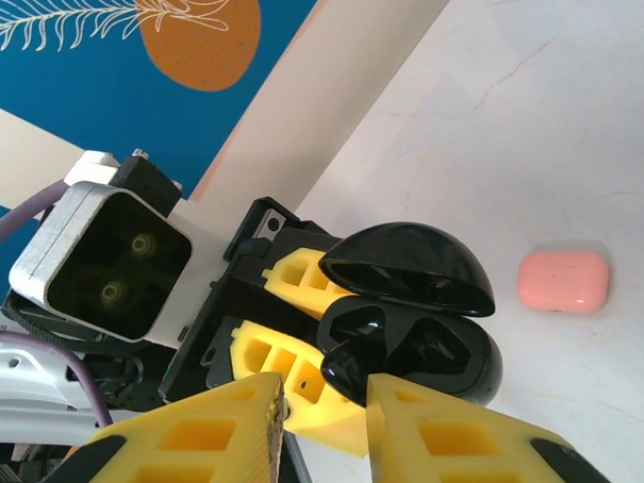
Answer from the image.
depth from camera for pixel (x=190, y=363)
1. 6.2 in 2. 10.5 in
1
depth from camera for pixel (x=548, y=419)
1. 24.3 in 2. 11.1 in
2
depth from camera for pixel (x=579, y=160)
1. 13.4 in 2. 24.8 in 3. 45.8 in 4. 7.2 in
1
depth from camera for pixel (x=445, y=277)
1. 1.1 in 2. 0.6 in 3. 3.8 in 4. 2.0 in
3
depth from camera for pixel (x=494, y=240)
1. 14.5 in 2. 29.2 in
1
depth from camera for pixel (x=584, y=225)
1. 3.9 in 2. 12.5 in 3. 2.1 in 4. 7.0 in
2
